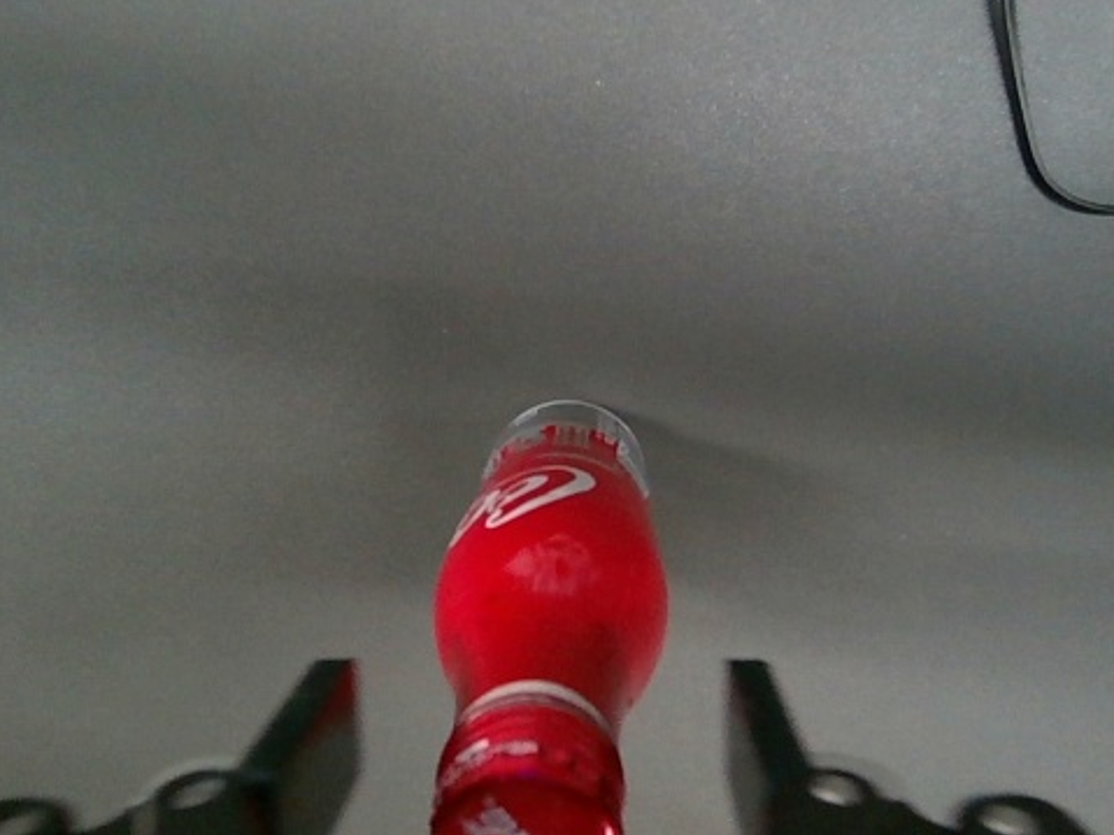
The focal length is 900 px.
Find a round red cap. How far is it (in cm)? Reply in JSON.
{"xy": [531, 794], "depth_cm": 12.1}
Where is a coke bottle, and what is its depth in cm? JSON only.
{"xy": [552, 598], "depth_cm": 16.4}
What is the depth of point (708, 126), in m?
0.285
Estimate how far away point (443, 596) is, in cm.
18.2
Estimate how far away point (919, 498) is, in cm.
30.6
